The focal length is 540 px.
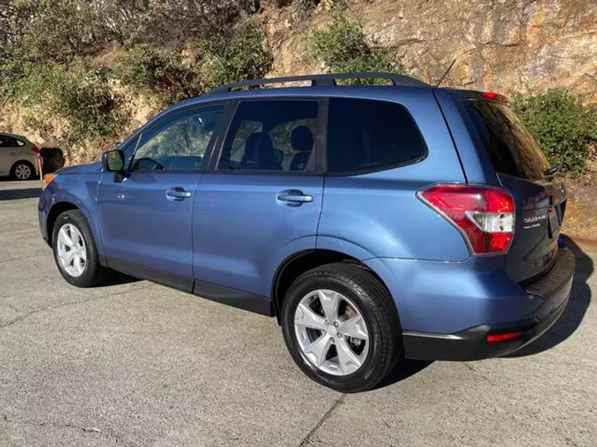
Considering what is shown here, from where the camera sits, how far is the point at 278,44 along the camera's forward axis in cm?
1313

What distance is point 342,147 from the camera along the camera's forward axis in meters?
3.27

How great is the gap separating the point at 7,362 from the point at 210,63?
10.9 m

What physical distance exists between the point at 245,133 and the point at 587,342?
9.71ft

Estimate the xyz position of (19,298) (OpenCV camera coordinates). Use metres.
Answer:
(-2.52, 0.68, 4.86)

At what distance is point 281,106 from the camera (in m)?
3.71

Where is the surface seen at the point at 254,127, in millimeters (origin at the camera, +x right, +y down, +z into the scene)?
(-315, -681, 3816)

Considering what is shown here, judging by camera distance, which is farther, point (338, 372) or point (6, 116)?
point (6, 116)

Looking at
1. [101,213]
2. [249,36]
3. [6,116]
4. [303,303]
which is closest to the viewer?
[303,303]

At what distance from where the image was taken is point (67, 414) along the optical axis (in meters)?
2.96

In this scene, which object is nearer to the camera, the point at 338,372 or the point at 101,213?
the point at 338,372

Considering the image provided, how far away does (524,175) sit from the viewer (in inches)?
121

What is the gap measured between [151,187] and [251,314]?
1.32m

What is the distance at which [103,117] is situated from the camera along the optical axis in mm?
15797

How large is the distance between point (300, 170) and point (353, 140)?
39 centimetres

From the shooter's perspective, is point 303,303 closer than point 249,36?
Yes

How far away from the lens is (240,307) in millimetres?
3754

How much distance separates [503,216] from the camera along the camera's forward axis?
2.73 meters

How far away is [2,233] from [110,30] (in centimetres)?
1183

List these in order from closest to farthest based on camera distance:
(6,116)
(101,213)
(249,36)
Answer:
(101,213)
(249,36)
(6,116)

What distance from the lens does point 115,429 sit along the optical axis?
2.83m

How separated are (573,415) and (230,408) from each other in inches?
75.6

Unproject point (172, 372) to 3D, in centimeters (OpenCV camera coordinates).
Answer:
(-81, 97, 346)
